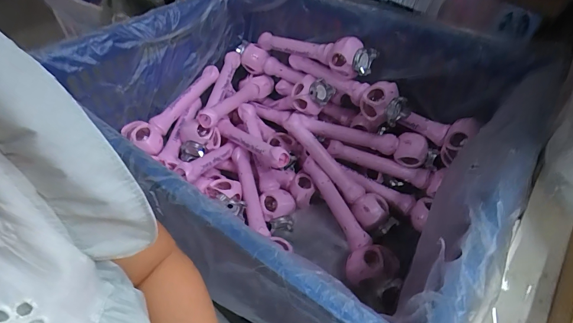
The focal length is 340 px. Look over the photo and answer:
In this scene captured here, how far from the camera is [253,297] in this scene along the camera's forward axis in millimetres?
360

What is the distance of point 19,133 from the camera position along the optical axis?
14.3 centimetres

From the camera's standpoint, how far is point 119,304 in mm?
222

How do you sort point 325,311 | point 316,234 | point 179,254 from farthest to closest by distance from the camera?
point 316,234 → point 179,254 → point 325,311

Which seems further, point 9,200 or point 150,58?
point 150,58

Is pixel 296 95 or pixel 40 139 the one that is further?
pixel 296 95

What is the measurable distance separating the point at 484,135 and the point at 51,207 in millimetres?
518

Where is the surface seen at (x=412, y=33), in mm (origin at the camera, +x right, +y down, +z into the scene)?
(282, -287, 759)

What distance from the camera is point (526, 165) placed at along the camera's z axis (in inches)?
16.02

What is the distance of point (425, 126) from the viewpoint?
79.4 centimetres

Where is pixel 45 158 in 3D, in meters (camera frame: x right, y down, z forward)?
(-0.107, -0.001, 0.150)

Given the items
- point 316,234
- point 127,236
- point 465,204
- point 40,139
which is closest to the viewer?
point 40,139

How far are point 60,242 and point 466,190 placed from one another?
419mm

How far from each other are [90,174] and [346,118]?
823 mm

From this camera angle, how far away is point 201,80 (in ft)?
3.058

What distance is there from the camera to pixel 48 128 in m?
0.145

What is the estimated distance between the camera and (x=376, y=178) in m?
0.880

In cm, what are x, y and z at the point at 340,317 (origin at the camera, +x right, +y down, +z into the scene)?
(4.9, 14.2, 30.8)

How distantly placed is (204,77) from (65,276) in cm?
85.1

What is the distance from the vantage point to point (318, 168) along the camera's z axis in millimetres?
825

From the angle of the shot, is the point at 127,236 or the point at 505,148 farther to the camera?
the point at 505,148

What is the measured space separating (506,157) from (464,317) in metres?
0.227

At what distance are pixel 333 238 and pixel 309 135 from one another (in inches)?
9.93
